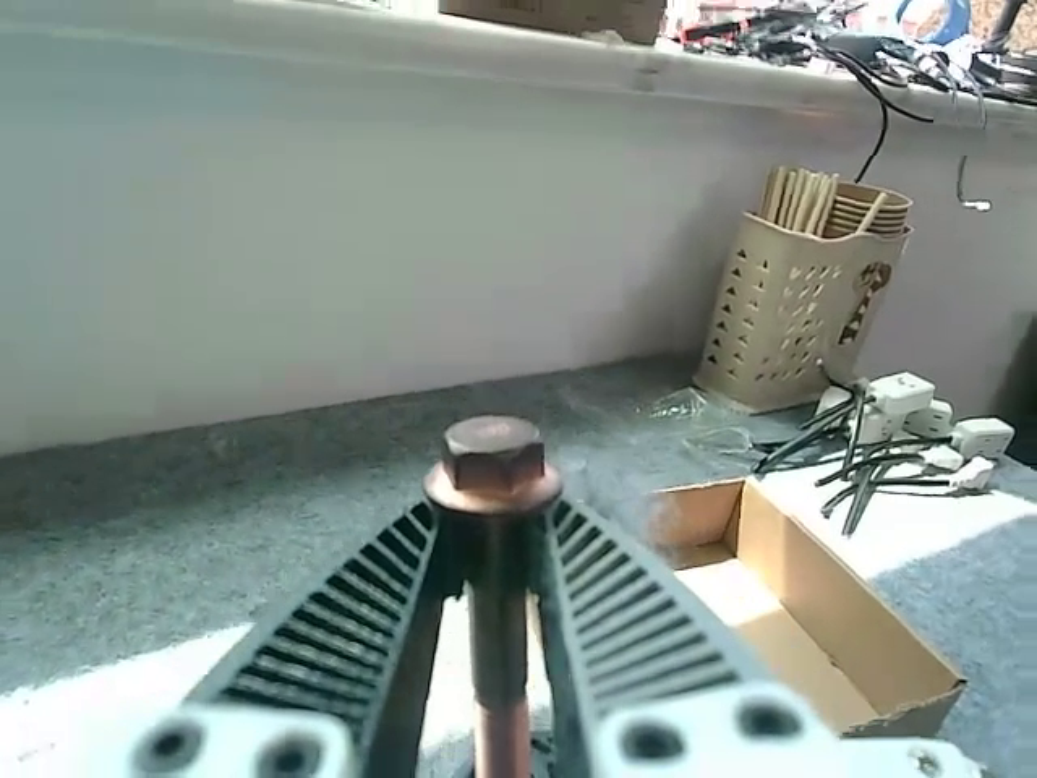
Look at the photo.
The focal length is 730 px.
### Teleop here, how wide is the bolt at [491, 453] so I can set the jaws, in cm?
1.5 cm

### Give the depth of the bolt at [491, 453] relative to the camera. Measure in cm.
10.4 cm

